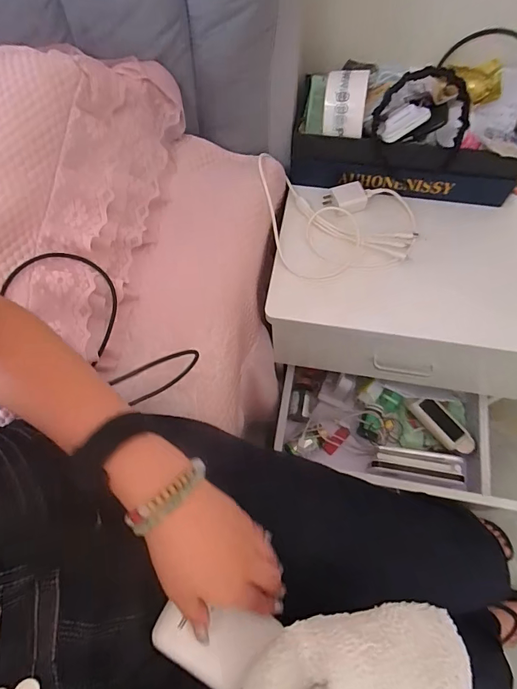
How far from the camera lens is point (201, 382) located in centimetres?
48.6

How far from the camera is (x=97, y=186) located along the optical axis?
48.1cm

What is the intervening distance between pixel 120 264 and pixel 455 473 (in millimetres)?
686

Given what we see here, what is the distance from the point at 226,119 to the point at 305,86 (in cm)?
15.8

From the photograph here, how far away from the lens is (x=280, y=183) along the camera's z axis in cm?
66.3

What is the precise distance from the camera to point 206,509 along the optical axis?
269mm

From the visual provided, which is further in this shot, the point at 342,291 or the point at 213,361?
the point at 342,291

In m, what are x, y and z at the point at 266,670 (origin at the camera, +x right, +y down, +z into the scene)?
(0.005, 0.220, 0.264)

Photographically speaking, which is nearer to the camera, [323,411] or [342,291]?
[342,291]

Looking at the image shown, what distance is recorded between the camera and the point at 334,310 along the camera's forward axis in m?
0.572

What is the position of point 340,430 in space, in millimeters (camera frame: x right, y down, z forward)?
(175, 183, 834)

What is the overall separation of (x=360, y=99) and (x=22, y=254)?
0.502 m

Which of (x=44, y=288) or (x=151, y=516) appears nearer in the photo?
(x=151, y=516)

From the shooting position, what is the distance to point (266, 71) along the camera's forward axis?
0.545m

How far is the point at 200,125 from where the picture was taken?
621 millimetres

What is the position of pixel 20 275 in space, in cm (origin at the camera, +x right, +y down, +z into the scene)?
(-26.7, -7.7, 43.9)

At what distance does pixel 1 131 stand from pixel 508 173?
68.5cm

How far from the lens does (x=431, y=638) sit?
0.271 meters

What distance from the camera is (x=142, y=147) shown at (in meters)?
0.533

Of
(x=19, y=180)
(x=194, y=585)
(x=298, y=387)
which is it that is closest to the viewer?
(x=194, y=585)

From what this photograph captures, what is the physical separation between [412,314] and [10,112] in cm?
55.7

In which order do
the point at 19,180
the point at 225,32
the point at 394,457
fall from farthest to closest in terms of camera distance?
the point at 394,457 → the point at 225,32 → the point at 19,180

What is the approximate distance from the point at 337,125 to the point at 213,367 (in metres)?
0.407
